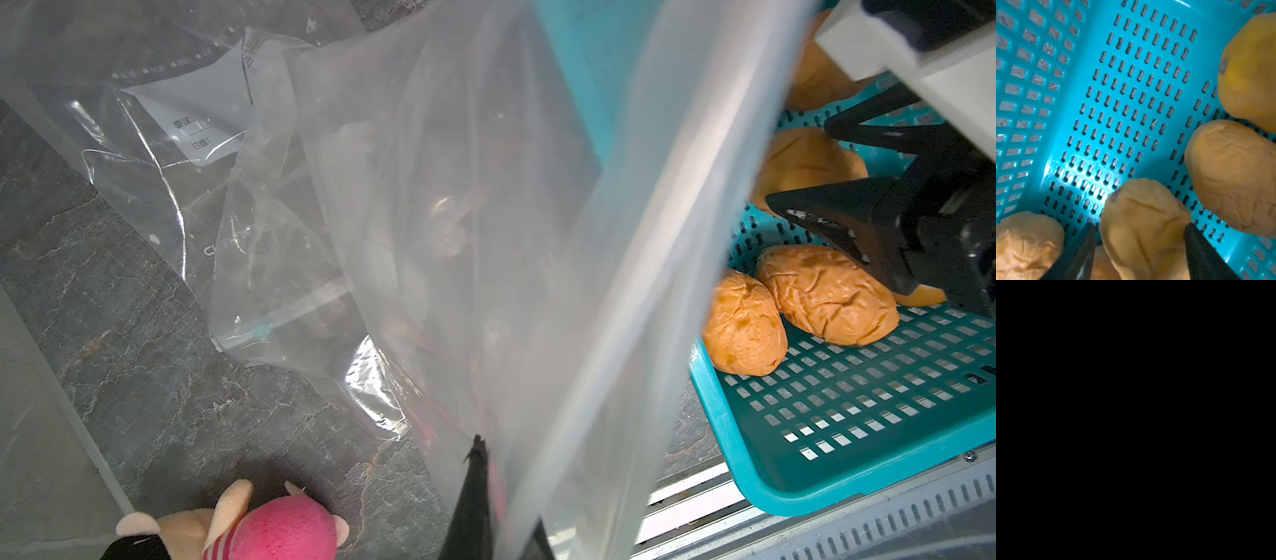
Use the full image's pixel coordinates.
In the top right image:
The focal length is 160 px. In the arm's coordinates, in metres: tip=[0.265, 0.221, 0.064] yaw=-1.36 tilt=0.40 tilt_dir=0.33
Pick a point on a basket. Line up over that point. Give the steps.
Basket: at (1095, 97)
Going straight down, the gripper lands at: (1143, 229)
Error right in the image ≈ -0.045 m
Error up in the image ≈ 0.082 m
Image right, in the arm's axes = (cos(yaw), sin(yaw)) = (cos(-1.36), sin(-1.36)) = (0.209, -0.978)
Image up, in the arm's axes = (-sin(yaw), cos(yaw)) = (0.978, 0.209)
Move = error right * image right + error up * image up = -0.045 * (0.209, -0.978) + 0.082 * (0.978, 0.209) = (0.071, 0.061) m
New position = tip + move = (0.265, 0.221) + (0.071, 0.061) = (0.336, 0.282) m
Length of the move = sqrt(0.071^2 + 0.061^2) = 0.094 m
Lined up already (within 0.02 m)? 0.094 >= 0.02, so no
